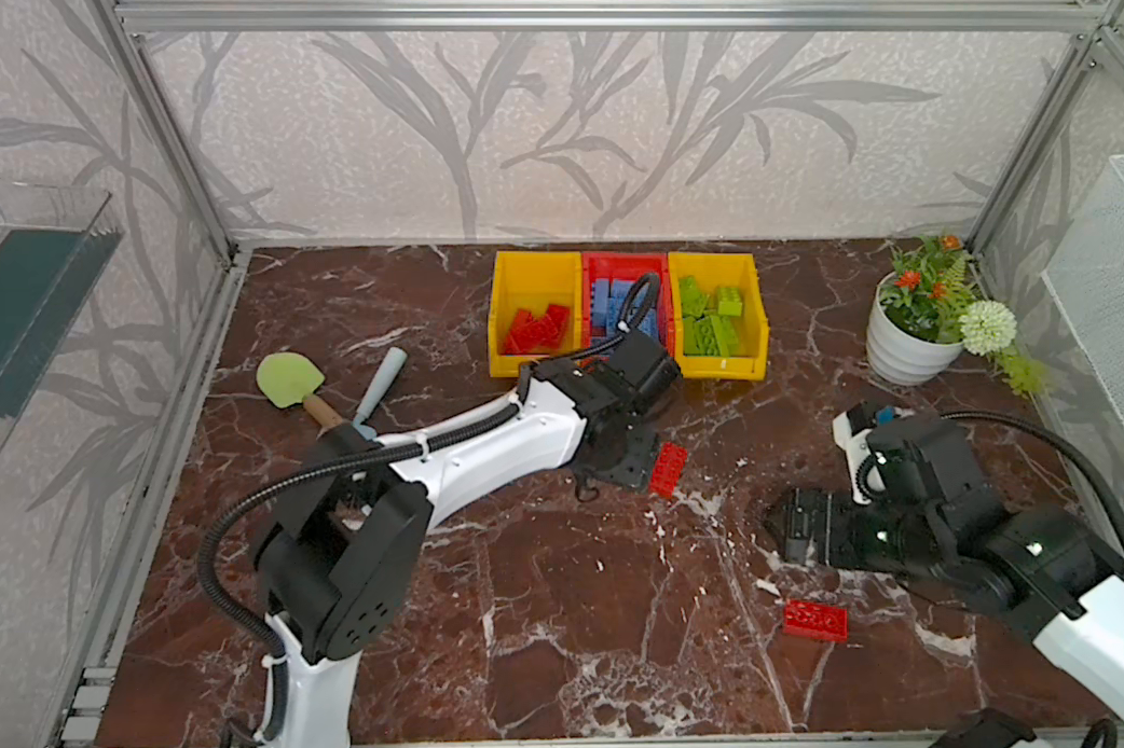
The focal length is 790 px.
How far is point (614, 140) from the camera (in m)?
1.13
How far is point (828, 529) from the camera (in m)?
0.67
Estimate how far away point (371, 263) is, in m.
1.21
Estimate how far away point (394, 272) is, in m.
1.21
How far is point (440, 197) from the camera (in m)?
1.21
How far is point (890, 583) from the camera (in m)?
0.90
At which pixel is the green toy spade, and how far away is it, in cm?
(286, 381), 107.1 cm
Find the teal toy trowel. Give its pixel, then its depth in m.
(392, 363), 1.063 m
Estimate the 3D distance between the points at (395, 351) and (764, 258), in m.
0.57
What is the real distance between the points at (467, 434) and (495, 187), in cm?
70.0
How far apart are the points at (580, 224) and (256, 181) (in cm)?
49.1
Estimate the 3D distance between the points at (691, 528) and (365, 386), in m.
0.46
